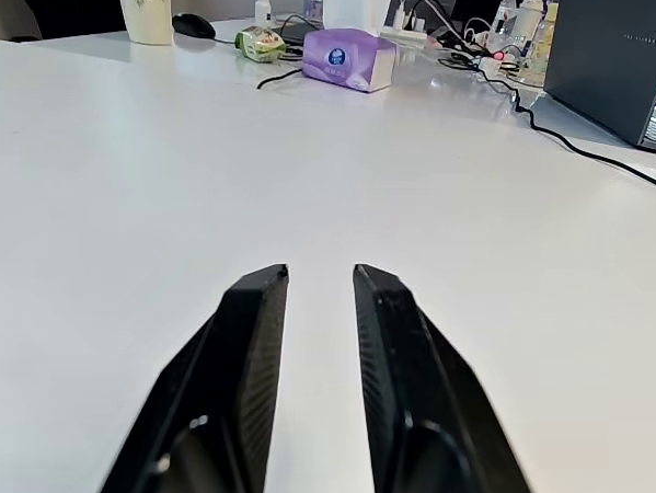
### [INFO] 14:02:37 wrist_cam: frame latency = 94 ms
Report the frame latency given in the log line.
The frame latency was 94 ms.

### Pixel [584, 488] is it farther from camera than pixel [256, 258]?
no

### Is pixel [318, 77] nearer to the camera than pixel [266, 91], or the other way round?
That would be pixel [266, 91].

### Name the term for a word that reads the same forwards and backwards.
A word that reads the same forwards and backwards is called a palindrome.

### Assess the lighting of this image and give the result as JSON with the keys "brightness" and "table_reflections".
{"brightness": "bright", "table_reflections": true}

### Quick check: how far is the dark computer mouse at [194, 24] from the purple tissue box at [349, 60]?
Around 0.384 metres.

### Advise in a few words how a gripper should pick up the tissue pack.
Gently by its sides, without crushing it.

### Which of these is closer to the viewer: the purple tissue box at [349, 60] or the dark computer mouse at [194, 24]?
Looks like the purple tissue box.

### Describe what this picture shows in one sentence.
Two black gripper fingers reach over a mostly empty white table, with a purple tissue pack, a computer mouse, cables and other clutter towards the far side.

